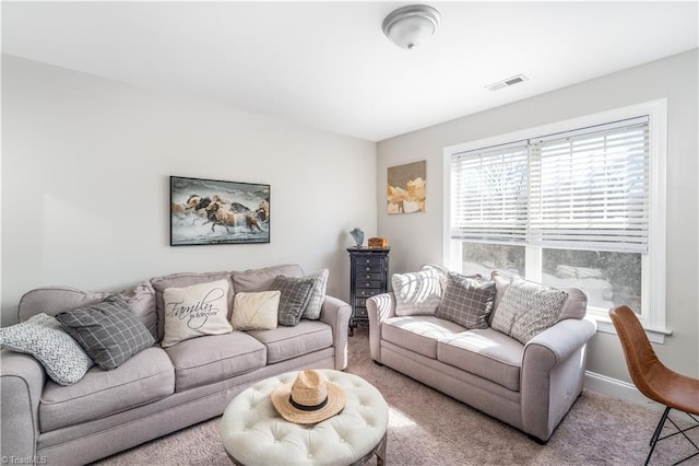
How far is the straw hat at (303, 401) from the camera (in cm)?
152.8
